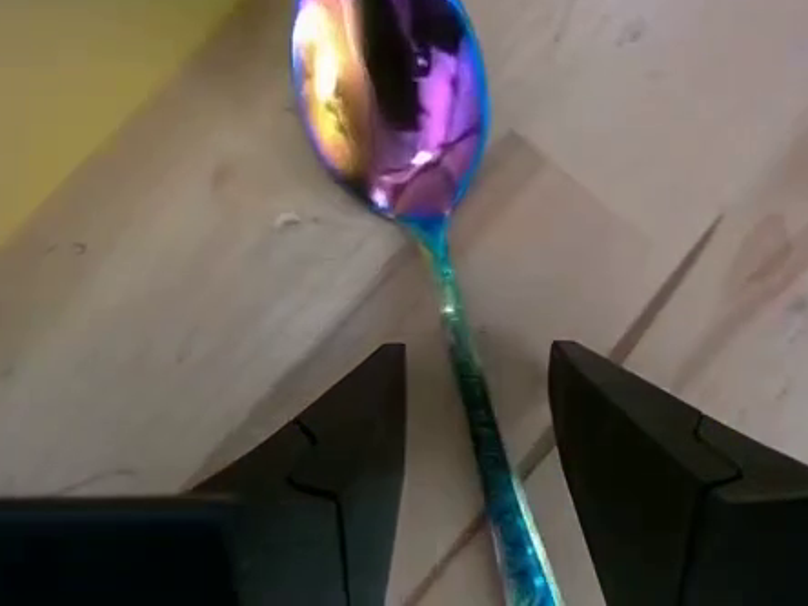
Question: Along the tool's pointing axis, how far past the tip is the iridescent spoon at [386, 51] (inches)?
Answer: The iridescent spoon at [386, 51] is 0.5 inches ahead.

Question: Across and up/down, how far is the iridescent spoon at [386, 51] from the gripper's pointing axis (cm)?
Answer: It's 1.9 centimeters left and 5.6 centimeters up in the gripper's frame.

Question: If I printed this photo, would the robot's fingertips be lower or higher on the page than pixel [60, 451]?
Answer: The robot's fingertips are higher in the photo.

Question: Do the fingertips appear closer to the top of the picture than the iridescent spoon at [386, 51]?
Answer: No.

